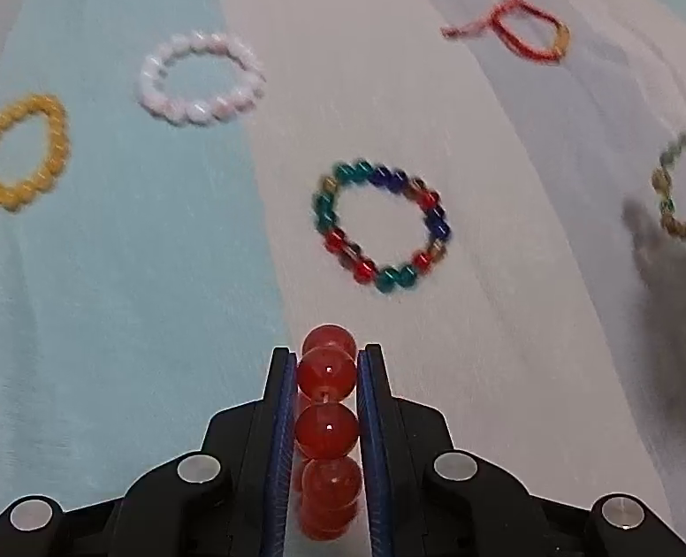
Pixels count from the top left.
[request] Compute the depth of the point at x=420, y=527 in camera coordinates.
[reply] 7.0 cm
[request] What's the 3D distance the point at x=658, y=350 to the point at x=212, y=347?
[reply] 21.4 cm
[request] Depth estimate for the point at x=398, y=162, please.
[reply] 26.8 cm
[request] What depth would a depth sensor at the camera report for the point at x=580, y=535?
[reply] 6.8 cm
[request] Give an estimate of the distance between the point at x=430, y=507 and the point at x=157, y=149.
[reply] 22.6 cm
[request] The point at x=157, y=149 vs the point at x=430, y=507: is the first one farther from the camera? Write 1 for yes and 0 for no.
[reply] 1
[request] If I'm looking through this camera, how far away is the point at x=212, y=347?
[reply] 21.2 cm
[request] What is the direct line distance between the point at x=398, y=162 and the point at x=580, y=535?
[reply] 22.2 cm
